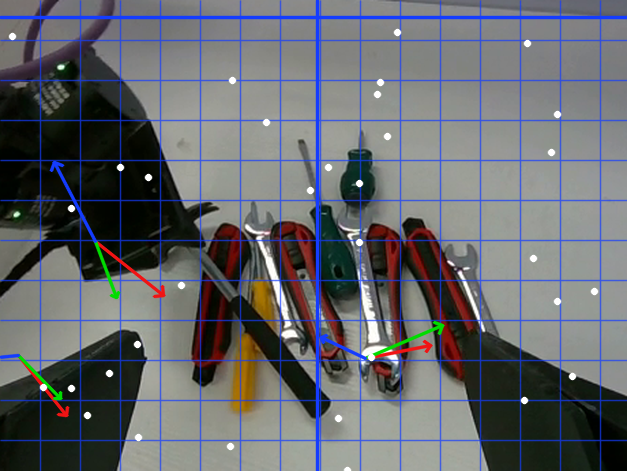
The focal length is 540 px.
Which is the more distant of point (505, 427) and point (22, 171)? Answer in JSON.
{"value": "point (22, 171)"}

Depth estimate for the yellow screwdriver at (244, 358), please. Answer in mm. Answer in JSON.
{"value_mm": 454}

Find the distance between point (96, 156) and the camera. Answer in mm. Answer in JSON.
{"value_mm": 296}

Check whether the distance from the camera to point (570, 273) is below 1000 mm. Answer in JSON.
{"value": true}

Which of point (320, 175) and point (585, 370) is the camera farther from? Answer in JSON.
{"value": "point (320, 175)"}

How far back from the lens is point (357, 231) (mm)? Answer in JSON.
{"value_mm": 490}

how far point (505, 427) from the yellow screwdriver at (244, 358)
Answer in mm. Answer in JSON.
{"value_mm": 358}

